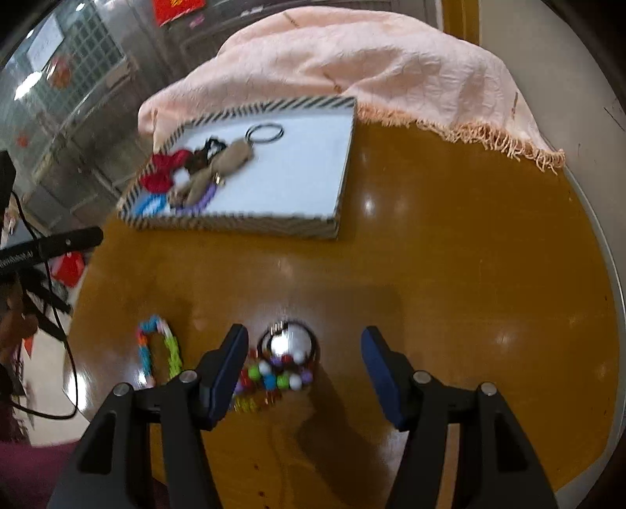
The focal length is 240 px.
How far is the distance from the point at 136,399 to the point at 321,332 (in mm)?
144

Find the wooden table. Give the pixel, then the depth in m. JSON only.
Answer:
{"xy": [470, 274], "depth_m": 0.174}

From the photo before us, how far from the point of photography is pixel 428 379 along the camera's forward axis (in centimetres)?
7.1

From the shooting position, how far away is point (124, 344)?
0.729ft

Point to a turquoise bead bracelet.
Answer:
[157, 352]

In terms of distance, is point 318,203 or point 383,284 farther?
point 318,203

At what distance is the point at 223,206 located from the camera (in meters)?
0.272

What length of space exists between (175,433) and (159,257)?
0.271 meters

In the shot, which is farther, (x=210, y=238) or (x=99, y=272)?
(x=99, y=272)

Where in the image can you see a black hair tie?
(265,132)

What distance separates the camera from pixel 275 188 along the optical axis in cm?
26.4

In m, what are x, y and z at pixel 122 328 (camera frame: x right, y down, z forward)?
(-0.228, 0.077, 0.233)

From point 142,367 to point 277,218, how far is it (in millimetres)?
216

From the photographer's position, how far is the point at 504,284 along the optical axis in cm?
16.0

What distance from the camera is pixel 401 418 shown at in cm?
6.1

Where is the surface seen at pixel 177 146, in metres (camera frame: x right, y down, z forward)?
(-0.238, -0.230, 0.368)

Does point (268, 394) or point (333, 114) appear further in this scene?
point (333, 114)

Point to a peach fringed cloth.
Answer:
(372, 63)

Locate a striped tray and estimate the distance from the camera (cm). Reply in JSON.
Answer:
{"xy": [235, 225], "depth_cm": 23.3}

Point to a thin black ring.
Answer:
(288, 341)

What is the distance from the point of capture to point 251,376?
0.163 metres

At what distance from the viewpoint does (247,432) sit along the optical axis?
158 mm

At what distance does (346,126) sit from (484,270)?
0.840 ft
